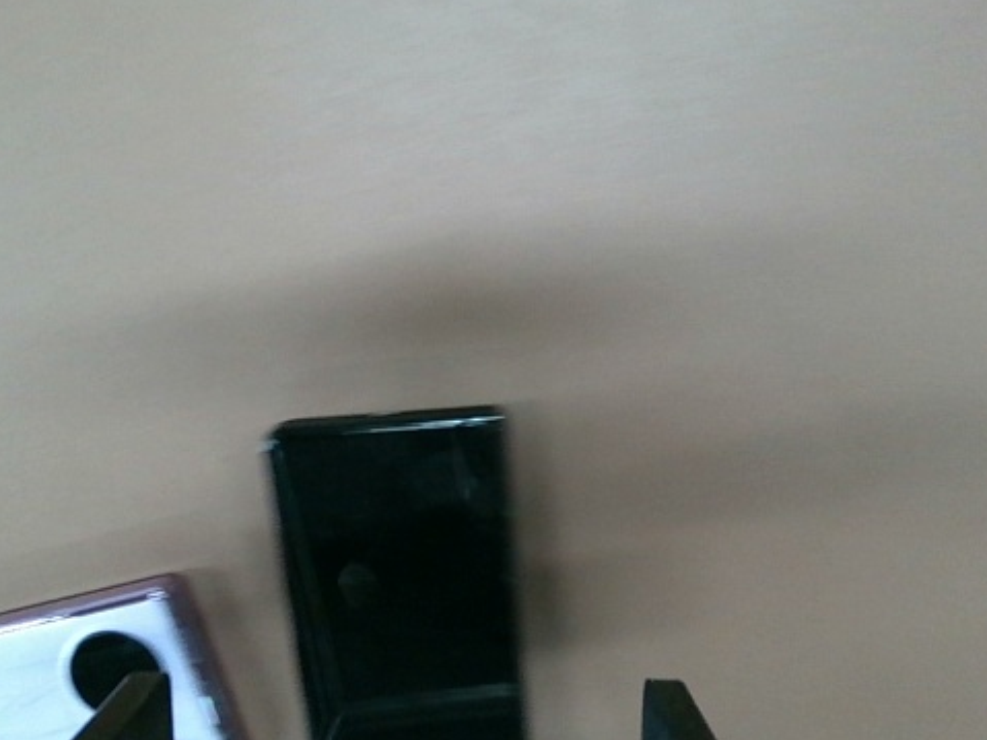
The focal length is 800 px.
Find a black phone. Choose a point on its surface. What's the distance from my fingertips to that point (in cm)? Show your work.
Where the fingertips would meet: at (409, 696), depth ≈ 16.4 cm
Black phone: at (396, 508), depth ≈ 23.2 cm
Ahead = object depth - fingertip depth = 23.2 - 16.4 = 6.8 cm
Right of the fingertips ≈ -0.8 cm
Down from the fingertips ≈ -2.9 cm
Straight-line distance = sqrt(ahead^2 + right^2 + down^2) = sqrt(6.8^2 + (-0.8)^2 + (-2.9)^2) = 7.4 cm
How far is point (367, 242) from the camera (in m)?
0.23
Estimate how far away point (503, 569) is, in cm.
23.7
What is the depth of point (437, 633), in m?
0.24
